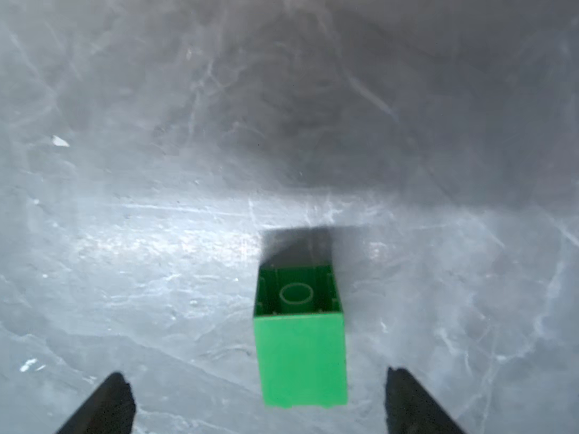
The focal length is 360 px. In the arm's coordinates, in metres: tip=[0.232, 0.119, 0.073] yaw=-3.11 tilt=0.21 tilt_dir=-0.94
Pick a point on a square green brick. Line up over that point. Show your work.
Square green brick: at (299, 315)
Where the gripper would land: (260, 302)
Error right in the image ~ 0.014 m
Error up in the image ~ 0.001 m
Image right, in the arm's axes = (cos(yaw), sin(yaw)) = (cos(-3.11), sin(-3.11)) = (-1.000, -0.032)
Image up, in the arm's axes = (-sin(yaw), cos(yaw)) = (0.032, -1.000)
Move = error right * image right + error up * image up = 0.014 * (-1.000, -0.032) + 0.001 * (0.032, -1.000) = (-0.014, -0.001) m
Goal = tip + move = (0.232, 0.119) + (-0.014, -0.001) = (0.218, 0.118) m
Distance to move = sqrt((-0.014)**2 + (-0.001)**2) = 0.014 m
Lined up before the move (within 0.02 m)? 0.014 < 0.02, so yes
